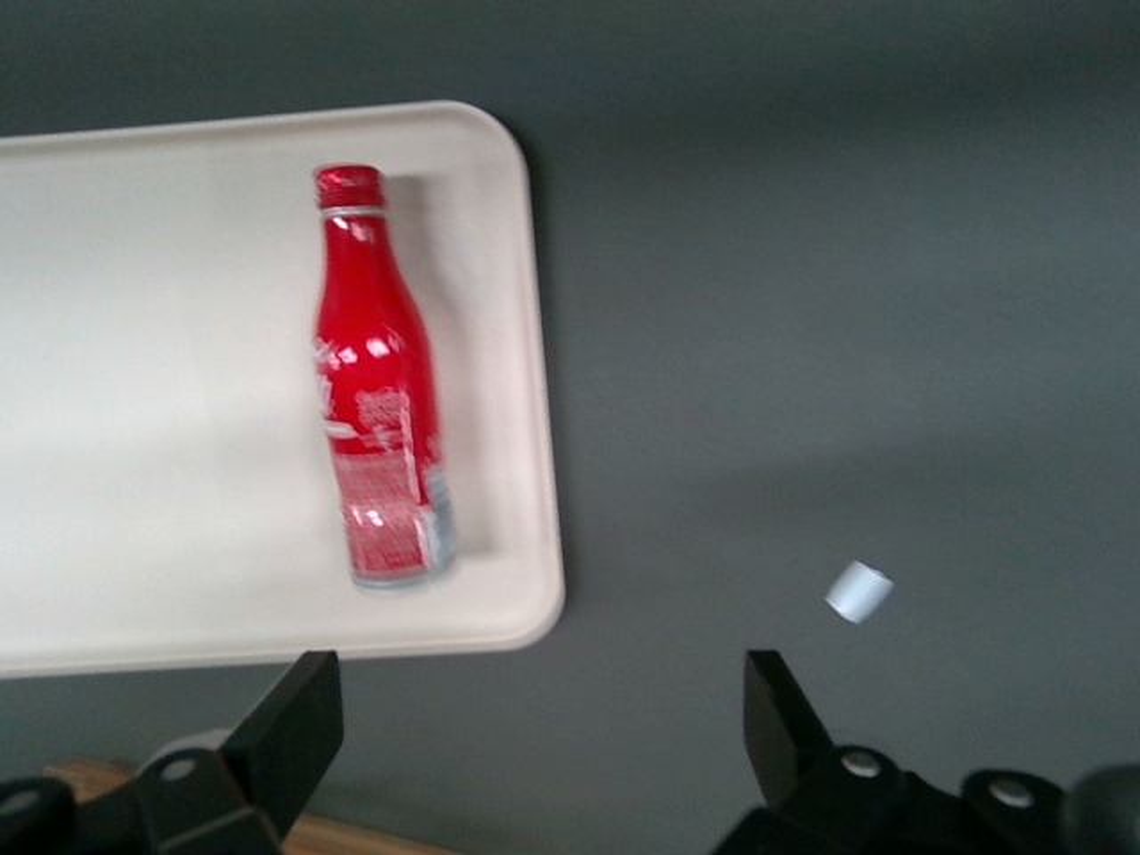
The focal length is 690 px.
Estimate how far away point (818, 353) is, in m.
0.334
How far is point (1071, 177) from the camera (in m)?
0.315
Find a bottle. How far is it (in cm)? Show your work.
Position in the image: (378, 408)
Endpoints: (343, 167), (407, 582)
Apparent size = √((407 − 343)² + (582 − 167)²) = 420 px
Actual size ≈ 18.3 cm
Distance from the camera = focal length × actual size ÷ apparent size = 690 × 18.3 ÷ 420 = 30.1 cm
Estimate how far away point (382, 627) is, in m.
0.367
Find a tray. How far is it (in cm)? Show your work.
Position in the image: (162, 358)
Endpoints: (254, 120), (284, 659)
Apparent size = √((284 − 254)² + (659 − 120)²) = 540 px
Actual size ≈ 27.4 cm
Distance from the camera = focal length × actual size ÷ apparent size = 690 × 27.4 ÷ 540 = 35.0 cm
